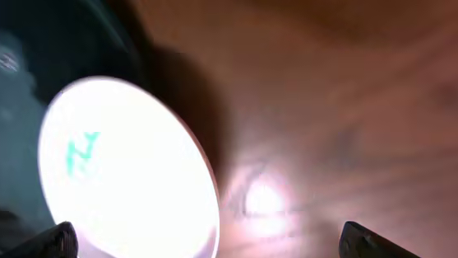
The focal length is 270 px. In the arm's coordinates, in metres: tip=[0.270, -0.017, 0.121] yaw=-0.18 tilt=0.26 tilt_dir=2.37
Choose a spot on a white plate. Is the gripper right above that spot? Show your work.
White plate: at (127, 176)
Where the gripper would land: (240, 146)
Gap right in the picture ~ -0.099 m
Gap up in the picture ~ -0.032 m
Picture right, in the arm's axes = (cos(yaw), sin(yaw)) = (cos(-0.18), sin(-0.18)) = (0.984, -0.179)
Picture up, in the arm's axes = (-sin(yaw), cos(yaw)) = (0.179, 0.984)
Move = gap right * picture right + gap up * picture up = -0.099 * (0.984, -0.179) + (-0.032) * (0.179, 0.984) = (-0.103, -0.014) m
Target = tip + move = (0.270, -0.017) + (-0.103, -0.014) = (0.167, -0.031) m
Distance to move = sqrt((-0.103)**2 + (-0.014)**2) = 0.104 m
Lined up (within 0.02 m)? 0.104 >= 0.02, so no
